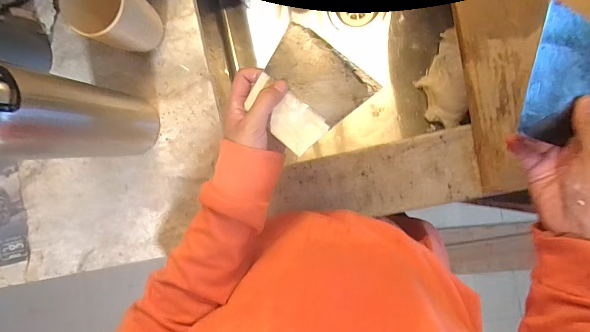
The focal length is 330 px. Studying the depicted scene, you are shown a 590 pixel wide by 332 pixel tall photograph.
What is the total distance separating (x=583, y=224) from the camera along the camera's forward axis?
0.262 m

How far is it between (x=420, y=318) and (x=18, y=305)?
6.941 feet

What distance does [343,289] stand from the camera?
0.289m

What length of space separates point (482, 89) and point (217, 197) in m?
0.336

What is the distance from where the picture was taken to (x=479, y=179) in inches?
16.42

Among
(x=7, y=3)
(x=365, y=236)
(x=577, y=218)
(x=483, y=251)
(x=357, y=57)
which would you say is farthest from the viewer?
(x=483, y=251)

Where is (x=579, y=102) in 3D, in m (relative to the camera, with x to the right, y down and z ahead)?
(0.243, -0.054, 0.281)

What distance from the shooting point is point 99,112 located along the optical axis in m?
0.356

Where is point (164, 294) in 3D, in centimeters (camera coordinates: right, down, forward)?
(-12.4, 12.2, 31.1)

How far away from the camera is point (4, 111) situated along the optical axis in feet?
0.841

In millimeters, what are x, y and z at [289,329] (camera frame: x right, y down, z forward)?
(-4, 124, 249)

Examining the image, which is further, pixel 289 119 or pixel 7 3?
pixel 7 3

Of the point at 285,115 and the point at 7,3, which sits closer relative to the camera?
the point at 285,115

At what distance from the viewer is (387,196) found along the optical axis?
0.438 meters

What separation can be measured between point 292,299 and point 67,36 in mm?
486

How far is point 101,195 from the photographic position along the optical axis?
49.2cm

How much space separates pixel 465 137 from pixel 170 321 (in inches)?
15.56

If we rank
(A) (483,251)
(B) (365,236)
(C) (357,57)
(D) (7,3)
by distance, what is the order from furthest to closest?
(A) (483,251)
(C) (357,57)
(D) (7,3)
(B) (365,236)

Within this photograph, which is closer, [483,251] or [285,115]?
[285,115]

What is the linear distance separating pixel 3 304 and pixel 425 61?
2142 mm

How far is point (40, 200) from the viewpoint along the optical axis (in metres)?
0.511

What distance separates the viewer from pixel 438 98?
59.4 centimetres

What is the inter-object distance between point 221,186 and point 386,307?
0.581 ft
